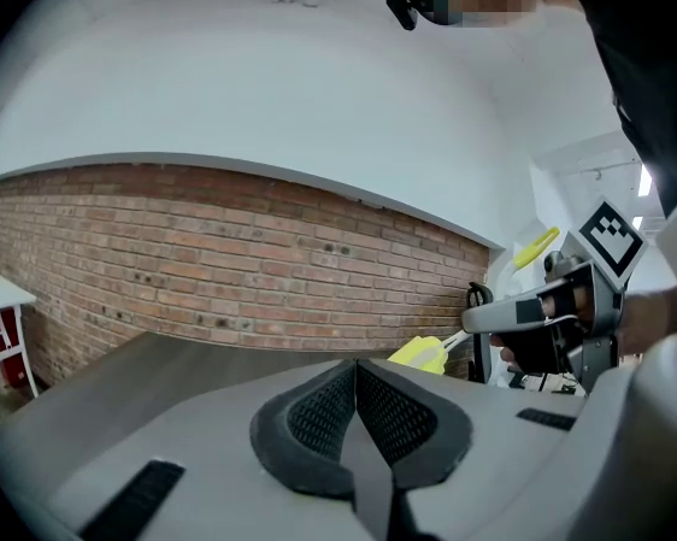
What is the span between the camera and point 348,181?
619mm

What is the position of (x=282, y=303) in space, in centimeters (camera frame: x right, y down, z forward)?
(-22.1, 12.8, 69.7)

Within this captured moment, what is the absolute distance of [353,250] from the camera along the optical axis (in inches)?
30.61

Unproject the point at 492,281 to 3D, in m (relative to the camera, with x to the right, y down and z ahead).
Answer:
(1.087, 0.080, 1.034)

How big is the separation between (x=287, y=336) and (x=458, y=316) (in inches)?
39.56

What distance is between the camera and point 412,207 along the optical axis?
2.355 feet

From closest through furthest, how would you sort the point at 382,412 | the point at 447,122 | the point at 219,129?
the point at 382,412 → the point at 219,129 → the point at 447,122

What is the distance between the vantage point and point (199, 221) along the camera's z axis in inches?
23.51

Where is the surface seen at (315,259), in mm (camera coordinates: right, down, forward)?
(-95, -44, 732)

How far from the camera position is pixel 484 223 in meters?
0.86

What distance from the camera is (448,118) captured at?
2.509ft

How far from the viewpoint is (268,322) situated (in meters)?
0.68

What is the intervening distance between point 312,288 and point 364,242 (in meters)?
0.30

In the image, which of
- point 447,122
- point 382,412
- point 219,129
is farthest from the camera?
point 447,122

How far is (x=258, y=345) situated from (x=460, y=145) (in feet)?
4.76

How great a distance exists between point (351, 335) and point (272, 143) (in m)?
0.82

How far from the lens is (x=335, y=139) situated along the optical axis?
59.6cm

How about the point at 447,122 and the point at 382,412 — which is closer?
the point at 382,412

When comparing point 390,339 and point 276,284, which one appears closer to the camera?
point 276,284

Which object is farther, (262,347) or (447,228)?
(447,228)

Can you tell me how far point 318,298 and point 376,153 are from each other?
0.64m

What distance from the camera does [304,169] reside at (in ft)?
1.88

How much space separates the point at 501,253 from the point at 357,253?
1076mm
